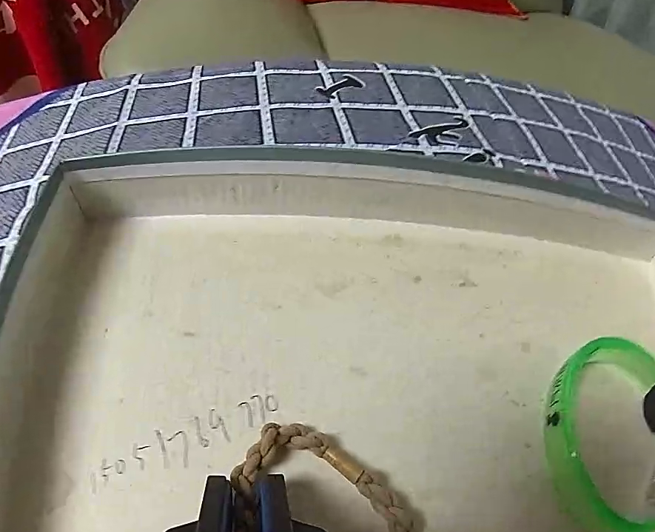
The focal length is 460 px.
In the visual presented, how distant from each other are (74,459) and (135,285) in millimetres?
69

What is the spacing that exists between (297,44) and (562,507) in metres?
0.496

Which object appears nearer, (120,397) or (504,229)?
(120,397)

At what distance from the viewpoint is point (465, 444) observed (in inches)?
5.35

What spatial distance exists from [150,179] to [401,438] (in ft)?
0.432

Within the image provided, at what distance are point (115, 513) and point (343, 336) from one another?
94 millimetres

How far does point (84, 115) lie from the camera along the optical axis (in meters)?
0.239

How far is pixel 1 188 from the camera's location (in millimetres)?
196

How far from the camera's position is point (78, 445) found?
12.0 centimetres

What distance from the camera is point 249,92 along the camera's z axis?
0.254 meters

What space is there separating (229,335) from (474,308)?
0.302 feet

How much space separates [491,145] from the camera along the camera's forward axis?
24.5 centimetres

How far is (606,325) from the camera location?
0.177 metres

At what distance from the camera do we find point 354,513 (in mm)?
117

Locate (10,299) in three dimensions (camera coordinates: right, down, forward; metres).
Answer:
(-0.100, 0.006, 0.121)

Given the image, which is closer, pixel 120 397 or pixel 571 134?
pixel 120 397

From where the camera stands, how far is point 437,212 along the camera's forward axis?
0.620ft

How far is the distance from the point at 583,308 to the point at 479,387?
0.240 feet

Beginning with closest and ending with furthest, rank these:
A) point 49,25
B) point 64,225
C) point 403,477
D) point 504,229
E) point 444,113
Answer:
1. point 403,477
2. point 64,225
3. point 504,229
4. point 444,113
5. point 49,25

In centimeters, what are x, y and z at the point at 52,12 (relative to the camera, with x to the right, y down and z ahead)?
(-34.8, -38.4, 48.7)

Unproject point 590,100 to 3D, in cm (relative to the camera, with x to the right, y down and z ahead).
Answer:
(22.2, -14.9, 32.2)

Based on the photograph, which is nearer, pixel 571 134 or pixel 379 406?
pixel 379 406

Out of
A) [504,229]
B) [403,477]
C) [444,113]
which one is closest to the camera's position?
[403,477]
